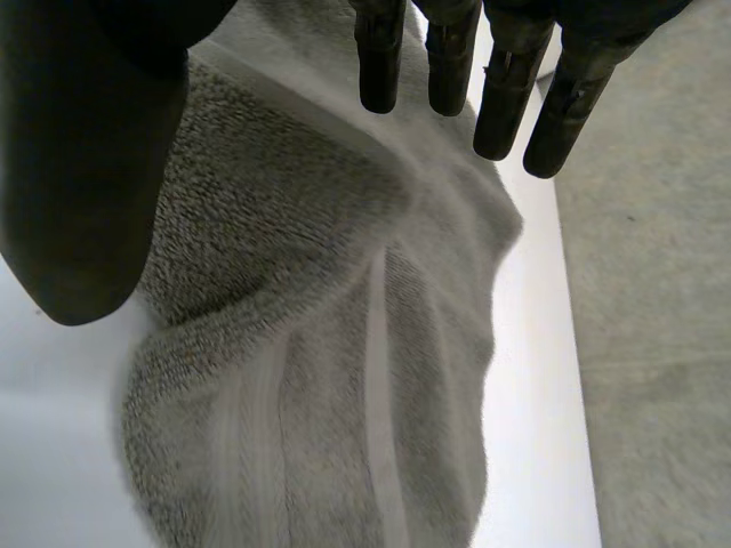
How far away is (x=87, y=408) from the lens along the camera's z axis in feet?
0.565

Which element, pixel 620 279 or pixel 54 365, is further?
pixel 620 279

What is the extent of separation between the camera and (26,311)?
6.61 inches

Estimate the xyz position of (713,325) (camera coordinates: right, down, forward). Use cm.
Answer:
(42.0, 6.7, 53.1)

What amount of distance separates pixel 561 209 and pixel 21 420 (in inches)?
29.31

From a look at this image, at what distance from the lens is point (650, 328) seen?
1.892ft

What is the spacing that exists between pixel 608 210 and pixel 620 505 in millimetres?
405

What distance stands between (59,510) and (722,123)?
812 millimetres

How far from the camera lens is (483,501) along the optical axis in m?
0.346

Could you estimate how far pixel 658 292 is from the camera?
0.586 m

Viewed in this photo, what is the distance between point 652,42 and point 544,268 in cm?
46.8

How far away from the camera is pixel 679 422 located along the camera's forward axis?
0.517 metres

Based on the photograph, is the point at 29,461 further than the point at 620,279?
No

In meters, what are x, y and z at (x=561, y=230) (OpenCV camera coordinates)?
(0.320, -0.064, 0.718)

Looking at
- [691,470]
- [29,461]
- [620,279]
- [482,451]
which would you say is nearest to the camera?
[29,461]

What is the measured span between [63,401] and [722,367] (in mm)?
631

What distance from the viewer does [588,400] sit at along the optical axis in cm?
59.2

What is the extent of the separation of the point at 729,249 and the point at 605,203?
17.5 cm

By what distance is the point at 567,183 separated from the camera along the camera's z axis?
0.746m

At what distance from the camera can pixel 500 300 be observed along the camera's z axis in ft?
1.519

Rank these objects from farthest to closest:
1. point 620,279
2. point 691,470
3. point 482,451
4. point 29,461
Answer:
point 620,279 → point 691,470 → point 482,451 → point 29,461

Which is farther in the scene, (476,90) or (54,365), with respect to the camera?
(476,90)

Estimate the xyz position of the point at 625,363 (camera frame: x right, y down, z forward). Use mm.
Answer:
(343, 122, 581)
